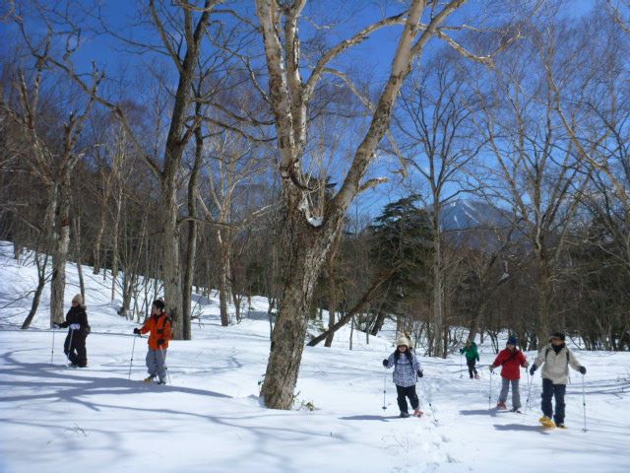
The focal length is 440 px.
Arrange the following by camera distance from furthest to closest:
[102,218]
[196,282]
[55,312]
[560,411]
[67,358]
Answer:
[196,282], [102,218], [55,312], [67,358], [560,411]

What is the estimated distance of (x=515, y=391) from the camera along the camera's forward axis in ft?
26.8

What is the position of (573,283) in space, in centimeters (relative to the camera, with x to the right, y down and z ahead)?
(1815, 328, 3103)

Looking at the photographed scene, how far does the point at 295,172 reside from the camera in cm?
587

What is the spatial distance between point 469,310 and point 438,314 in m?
25.5

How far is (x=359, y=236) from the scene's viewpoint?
32.3m

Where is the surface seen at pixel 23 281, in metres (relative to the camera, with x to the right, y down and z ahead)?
(-15.20, 2.33, 23.02)

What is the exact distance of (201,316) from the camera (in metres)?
26.7

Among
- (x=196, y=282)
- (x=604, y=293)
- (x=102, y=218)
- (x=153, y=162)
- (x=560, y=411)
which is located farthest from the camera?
(x=196, y=282)

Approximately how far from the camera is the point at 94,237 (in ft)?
96.3

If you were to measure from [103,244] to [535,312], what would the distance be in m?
32.7

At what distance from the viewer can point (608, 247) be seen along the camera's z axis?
24922 mm

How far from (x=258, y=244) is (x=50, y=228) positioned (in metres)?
19.2

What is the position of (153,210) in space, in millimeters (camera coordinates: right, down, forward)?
(-7415, -1195, 20234)

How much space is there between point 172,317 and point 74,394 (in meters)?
5.22

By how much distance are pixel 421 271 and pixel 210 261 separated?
15084 mm

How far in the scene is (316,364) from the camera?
12.1 m

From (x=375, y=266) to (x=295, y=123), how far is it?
77.2ft

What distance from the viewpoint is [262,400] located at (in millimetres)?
6000

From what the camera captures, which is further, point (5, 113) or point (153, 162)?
point (5, 113)

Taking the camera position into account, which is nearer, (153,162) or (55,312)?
(153,162)

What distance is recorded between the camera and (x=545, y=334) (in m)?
13.7

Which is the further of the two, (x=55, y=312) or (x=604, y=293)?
(x=604, y=293)
